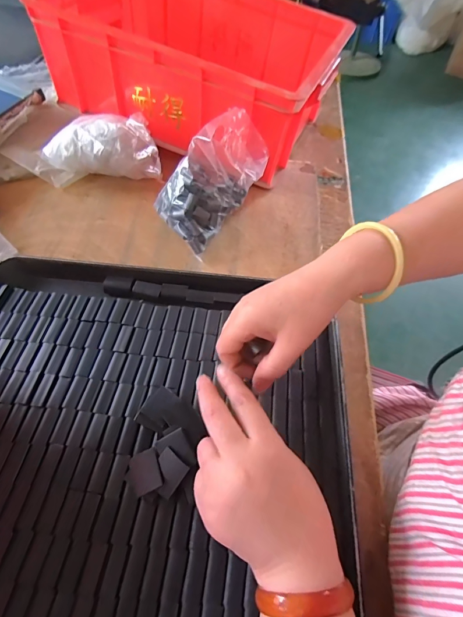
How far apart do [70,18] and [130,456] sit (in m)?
0.529

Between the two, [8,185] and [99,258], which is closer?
[99,258]

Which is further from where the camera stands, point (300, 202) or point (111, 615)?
point (300, 202)

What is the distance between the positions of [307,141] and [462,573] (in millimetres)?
635

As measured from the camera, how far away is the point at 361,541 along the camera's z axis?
30.1 centimetres

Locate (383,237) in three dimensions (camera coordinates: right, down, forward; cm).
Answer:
(12.6, -5.9, 28.9)

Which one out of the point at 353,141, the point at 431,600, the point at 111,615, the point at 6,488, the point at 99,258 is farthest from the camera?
the point at 353,141

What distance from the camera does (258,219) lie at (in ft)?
1.643

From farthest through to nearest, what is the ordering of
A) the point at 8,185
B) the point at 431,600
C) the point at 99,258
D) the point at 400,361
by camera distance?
1. the point at 400,361
2. the point at 8,185
3. the point at 99,258
4. the point at 431,600

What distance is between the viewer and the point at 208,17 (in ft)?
2.002

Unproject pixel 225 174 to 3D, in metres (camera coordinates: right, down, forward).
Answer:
(-0.007, -0.165, 0.430)

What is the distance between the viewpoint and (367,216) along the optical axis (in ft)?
5.113

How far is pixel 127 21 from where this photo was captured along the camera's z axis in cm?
61.7

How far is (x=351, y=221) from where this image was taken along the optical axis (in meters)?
0.526

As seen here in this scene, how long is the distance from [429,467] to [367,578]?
0.127m

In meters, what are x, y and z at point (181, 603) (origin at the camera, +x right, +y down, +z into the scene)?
(-0.035, 0.211, 0.254)

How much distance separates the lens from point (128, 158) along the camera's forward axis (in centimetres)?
47.9

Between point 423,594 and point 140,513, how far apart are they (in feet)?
0.671

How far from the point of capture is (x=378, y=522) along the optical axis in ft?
1.021

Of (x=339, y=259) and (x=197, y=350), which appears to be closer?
(x=339, y=259)

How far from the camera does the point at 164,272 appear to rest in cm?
41.5

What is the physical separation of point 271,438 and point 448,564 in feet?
0.410

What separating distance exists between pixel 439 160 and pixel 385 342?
1277 mm
